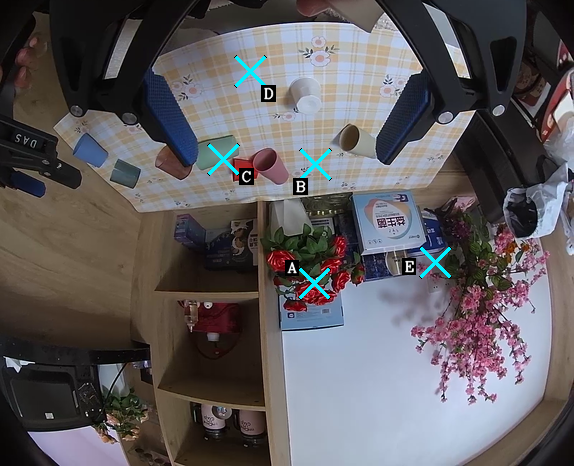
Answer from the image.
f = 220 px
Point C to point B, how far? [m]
approximately 0.27 m
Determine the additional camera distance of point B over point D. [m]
approximately 0.29 m
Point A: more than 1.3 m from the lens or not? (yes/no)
no
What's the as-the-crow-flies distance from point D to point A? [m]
approximately 0.54 m
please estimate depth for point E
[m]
approximately 0.99 m
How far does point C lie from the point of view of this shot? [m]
approximately 0.51 m
